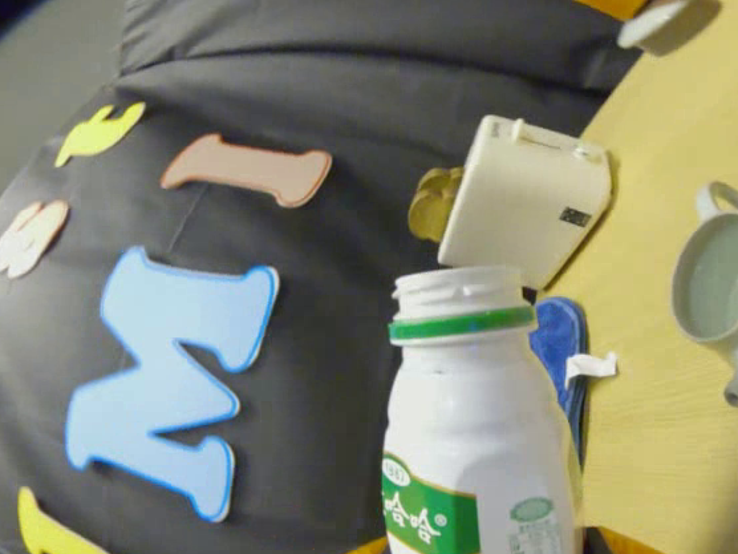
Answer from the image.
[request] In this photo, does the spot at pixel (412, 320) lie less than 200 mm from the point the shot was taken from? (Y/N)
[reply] Y
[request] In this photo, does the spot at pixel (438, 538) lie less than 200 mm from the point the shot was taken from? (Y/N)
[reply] Y
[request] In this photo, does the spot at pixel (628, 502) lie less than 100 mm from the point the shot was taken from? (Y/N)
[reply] N
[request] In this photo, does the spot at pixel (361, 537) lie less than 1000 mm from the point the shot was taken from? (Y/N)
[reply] Y
